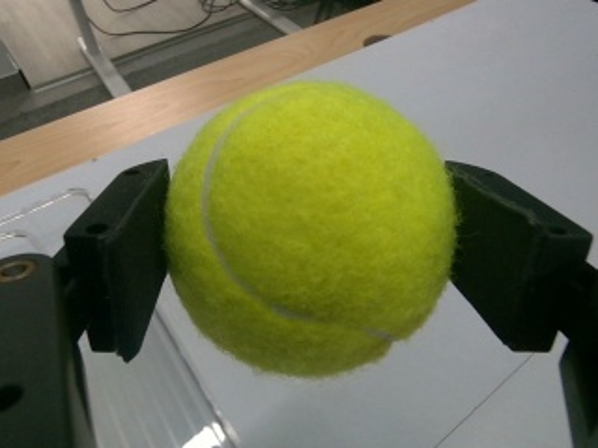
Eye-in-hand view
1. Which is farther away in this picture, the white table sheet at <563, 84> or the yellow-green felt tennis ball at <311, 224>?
The white table sheet.
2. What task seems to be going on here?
A gripper is holding a ball
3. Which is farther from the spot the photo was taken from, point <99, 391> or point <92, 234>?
Point <99, 391>.
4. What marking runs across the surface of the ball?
A pale curved seam line
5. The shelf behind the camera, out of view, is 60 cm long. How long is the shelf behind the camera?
60 cm
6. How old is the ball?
The photo can't show how old the ball is.
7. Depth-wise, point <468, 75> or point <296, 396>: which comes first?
Point <296, 396>.
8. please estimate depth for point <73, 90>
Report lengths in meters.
Roughly 1.495 m.
